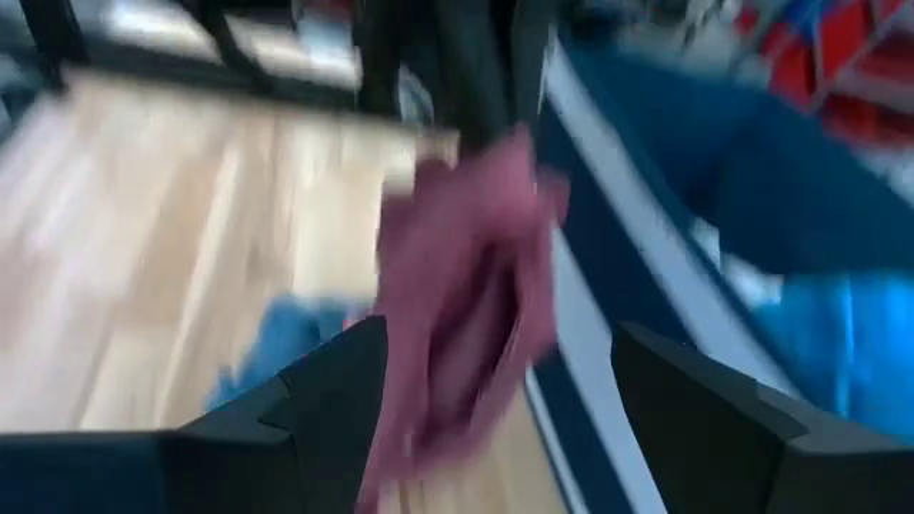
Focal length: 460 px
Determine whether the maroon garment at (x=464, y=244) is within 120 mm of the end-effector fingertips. yes
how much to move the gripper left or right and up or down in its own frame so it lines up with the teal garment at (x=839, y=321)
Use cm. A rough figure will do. 20 cm right; 6 cm down
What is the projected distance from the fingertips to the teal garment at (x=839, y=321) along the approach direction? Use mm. approx. 128 mm
